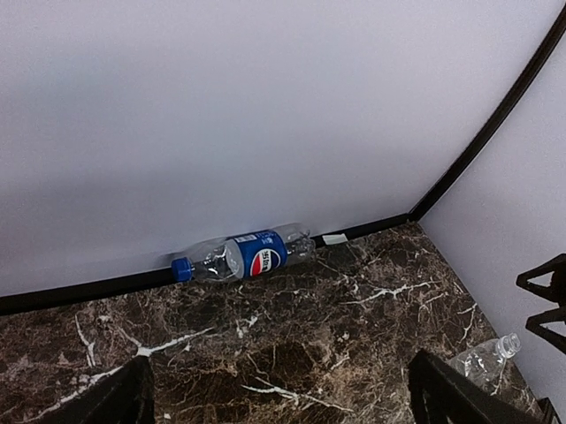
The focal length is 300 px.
If someone blew on the blue cap at pixel (181, 267) from the side facing the middle of the photo, which way would it drift in the image, right or left?
left

Someone sharing the camera's viewpoint is told to glance toward the blue cap at pixel (181, 267). With 12 o'clock straight ahead, should they glance nearer 9 o'clock or 3 o'clock?
9 o'clock

